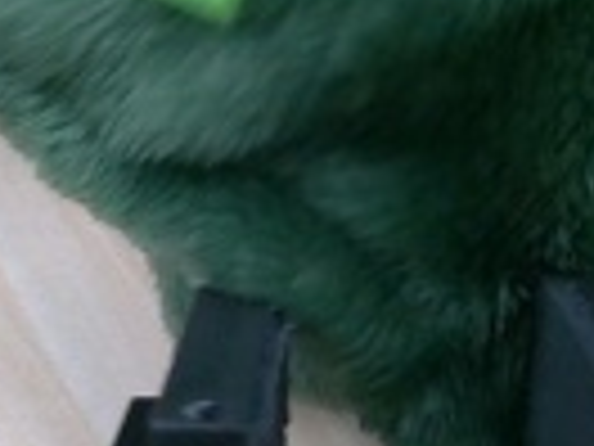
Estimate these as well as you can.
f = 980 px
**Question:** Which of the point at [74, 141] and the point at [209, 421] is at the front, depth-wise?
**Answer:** the point at [209, 421]

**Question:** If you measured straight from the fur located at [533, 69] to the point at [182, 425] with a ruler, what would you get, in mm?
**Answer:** roughly 57 mm

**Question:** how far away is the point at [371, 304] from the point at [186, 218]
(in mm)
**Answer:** roughly 19 mm

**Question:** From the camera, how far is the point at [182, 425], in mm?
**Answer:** roughly 72 mm

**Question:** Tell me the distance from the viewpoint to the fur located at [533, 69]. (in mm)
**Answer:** roughly 106 mm

